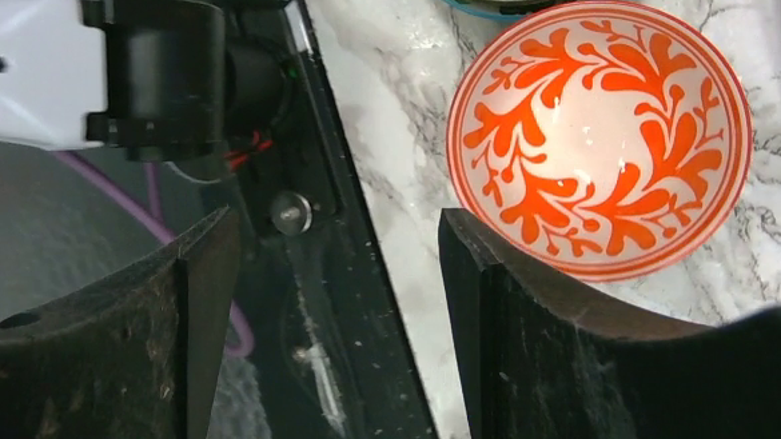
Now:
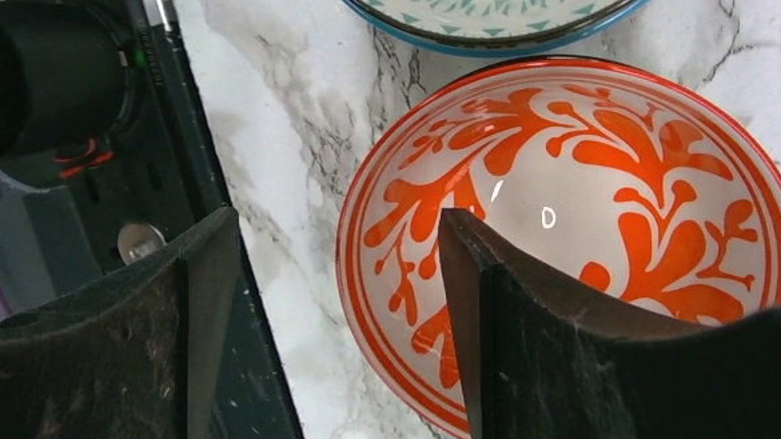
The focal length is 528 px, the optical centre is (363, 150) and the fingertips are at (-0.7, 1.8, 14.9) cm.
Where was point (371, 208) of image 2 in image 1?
[466, 121]
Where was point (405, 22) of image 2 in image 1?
out of view
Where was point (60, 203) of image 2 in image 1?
[228, 188]
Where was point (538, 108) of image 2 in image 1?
[572, 52]
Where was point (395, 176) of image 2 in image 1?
[480, 100]
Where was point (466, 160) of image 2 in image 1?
[528, 97]
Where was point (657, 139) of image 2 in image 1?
[650, 56]
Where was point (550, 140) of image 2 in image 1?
[584, 77]
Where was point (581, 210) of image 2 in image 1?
[613, 126]
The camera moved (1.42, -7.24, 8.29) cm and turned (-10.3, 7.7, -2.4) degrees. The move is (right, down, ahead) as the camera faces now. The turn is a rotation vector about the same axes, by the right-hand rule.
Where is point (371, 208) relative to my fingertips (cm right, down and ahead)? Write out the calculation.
In image 1: (466, 121)
Lens distortion: small
With the camera's turn undone = (466, 121) rotated by (10.3, -7.7, 2.4) degrees = (398, 28)
Disparity in y = 28 - 208 = -180 px
Pixels from centre = 28 - 150 = -122 px
Depth = (focal length * move down - pixels from centre * move ahead) / disparity = (528 * (-7.24) - (-122) * 8.29) / (-180) = (-3822.72 - (-1011.38)) / (-180) = -2811.34 / (-180) = 15.6 cm
Right of the camera = (x - centre x) * depth / focal length = (371 - 363) * 15.6 / 528 = 0.2 cm
Down from the camera = (y - centre y) * depth / focal length = (208 - 150) * 15.6 / 528 = 1.7 cm
Offset = (right, down, depth) - fingertips = (0.2, 1.7, 15.6) - (-0.7, 1.8, 14.9) = (0.9, -0.1, 0.7) cm
If I closed now, would that point be between the fingertips? yes
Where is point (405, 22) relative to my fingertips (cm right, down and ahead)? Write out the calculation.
In image 1: out of view, so can't triangulate
Depth by eye ≈ 13.5 cm
Right of the camera = (x - centre x) * depth / focal length = (405 - 363) * 13.5 / 528 = 1.1 cm
Down from the camera = (y - centre y) * depth / focal length = (22 - 150) * 13.5 / 528 = -3.3 cm
Offset = (right, down, depth) - fingertips = (1.1, -3.3, 13.5) - (-0.7, 1.8, 14.9) = (1.8, -5.1, -1.4) cm
If I closed now, would that point be between the fingertips? no
